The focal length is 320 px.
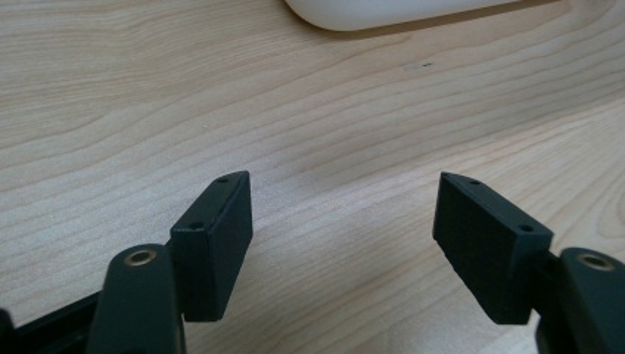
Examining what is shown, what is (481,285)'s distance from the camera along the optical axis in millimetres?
77

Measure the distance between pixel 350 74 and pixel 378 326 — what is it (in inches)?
4.45

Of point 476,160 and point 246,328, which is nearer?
point 246,328

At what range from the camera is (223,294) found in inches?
2.89

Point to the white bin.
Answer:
(391, 12)

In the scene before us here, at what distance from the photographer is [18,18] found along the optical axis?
145mm

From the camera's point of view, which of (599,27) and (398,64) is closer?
(398,64)

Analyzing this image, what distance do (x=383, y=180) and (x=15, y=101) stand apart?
152mm

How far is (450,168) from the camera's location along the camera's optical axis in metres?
0.140

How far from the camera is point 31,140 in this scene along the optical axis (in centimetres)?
12.0

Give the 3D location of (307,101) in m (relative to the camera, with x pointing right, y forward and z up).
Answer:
(-0.002, 0.146, 0.035)

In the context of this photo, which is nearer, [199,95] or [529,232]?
[529,232]

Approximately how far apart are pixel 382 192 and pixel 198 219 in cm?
8.0

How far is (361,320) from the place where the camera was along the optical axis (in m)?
0.107

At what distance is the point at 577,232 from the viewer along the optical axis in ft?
0.436

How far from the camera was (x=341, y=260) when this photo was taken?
115mm

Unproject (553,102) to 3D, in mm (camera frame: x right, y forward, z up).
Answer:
(129, 168, 39)

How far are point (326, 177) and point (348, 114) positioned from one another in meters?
0.035
